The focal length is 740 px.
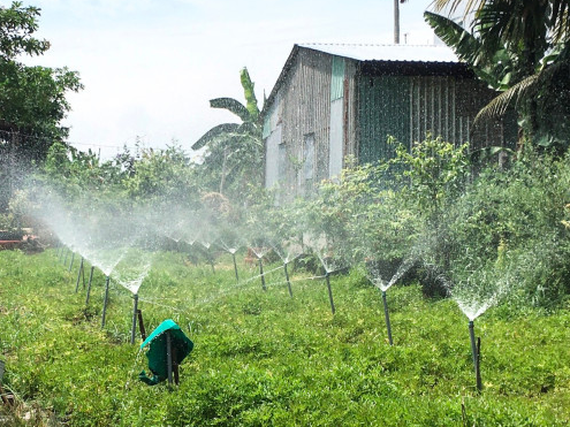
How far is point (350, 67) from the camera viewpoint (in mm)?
16654

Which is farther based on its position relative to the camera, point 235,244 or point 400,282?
point 235,244

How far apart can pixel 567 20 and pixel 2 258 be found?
45.6 feet

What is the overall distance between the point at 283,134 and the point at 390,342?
52.2ft

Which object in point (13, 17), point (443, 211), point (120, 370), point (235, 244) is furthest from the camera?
point (13, 17)

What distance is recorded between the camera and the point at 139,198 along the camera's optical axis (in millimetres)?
22527

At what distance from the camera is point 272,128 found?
86.3 feet

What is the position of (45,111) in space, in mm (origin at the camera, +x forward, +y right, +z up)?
(27142, -9080, 3913)

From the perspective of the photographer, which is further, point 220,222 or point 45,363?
point 220,222

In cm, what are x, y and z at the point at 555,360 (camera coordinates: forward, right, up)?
(742, 250, -138)

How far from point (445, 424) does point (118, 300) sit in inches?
297

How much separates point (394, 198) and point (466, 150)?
126 inches

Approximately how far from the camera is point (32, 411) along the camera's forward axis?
5.48 m

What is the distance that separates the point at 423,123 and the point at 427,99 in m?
0.54

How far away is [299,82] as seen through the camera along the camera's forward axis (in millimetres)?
21173

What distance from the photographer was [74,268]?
15423mm

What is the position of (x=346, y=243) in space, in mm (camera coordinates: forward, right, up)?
(14980, 1172, -592)

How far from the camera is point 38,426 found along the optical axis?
517 cm

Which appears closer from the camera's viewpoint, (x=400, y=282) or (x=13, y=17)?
(x=400, y=282)

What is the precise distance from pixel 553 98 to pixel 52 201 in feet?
54.5

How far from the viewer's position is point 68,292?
11953 mm

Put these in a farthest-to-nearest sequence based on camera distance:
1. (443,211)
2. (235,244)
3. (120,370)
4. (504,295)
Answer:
(235,244), (443,211), (504,295), (120,370)

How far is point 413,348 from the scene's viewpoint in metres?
7.72
